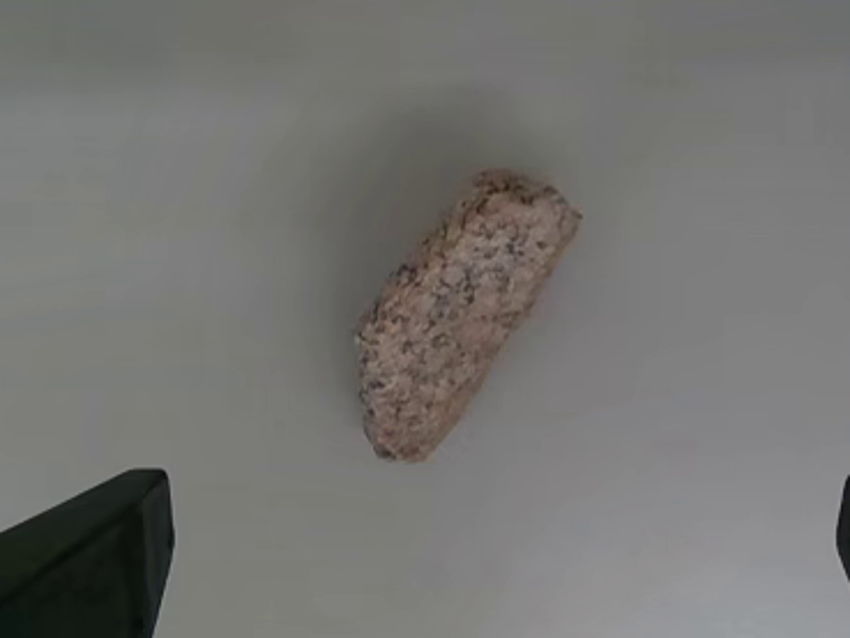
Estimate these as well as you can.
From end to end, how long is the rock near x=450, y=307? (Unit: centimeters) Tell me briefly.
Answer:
6.0 cm.
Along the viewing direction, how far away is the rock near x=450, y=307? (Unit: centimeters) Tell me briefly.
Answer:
Approximately 17.3 cm.
